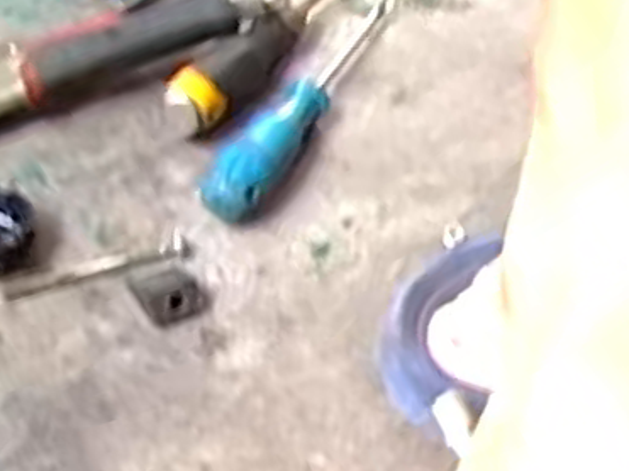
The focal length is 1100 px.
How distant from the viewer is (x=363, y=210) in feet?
1.69

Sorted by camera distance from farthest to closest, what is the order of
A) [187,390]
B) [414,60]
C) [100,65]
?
1. [414,60]
2. [100,65]
3. [187,390]

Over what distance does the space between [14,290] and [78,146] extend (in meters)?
0.10

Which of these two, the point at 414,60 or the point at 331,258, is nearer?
the point at 331,258

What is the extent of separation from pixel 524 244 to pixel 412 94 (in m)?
0.31

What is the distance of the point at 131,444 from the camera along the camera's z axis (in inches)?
16.28

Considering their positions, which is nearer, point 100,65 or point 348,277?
point 348,277

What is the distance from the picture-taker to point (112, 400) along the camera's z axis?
16.84 inches

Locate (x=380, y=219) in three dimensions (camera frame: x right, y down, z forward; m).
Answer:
(0.031, -0.008, 0.512)

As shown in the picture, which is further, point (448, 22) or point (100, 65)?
point (448, 22)

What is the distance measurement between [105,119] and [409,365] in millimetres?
215

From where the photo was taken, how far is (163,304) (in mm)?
451

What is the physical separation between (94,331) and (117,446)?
0.190ft

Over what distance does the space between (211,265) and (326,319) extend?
59mm

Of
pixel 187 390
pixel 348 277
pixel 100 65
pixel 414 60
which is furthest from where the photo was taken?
pixel 414 60

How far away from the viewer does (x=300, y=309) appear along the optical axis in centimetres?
46.4

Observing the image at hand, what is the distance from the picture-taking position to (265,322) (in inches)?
18.12

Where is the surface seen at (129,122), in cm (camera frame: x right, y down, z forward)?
(-9.0, -5.5, 54.2)

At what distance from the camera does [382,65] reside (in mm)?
595

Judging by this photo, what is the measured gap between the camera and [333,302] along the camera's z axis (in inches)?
18.39

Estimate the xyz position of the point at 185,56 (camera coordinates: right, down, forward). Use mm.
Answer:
(-65, -91, 556)

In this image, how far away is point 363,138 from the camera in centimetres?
55.4

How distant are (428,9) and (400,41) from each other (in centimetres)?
4.0
